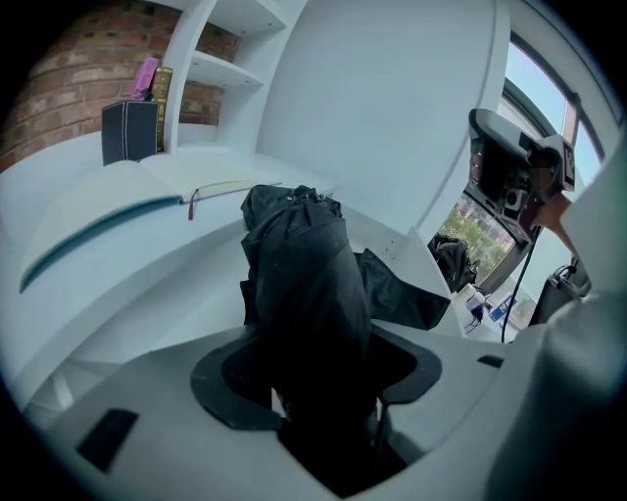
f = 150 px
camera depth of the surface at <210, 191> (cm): 12.2
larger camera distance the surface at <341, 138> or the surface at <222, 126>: surface at <341, 138>
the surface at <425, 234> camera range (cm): 67.7
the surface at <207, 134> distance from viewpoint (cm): 44.0
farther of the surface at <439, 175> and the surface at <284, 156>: surface at <284, 156>
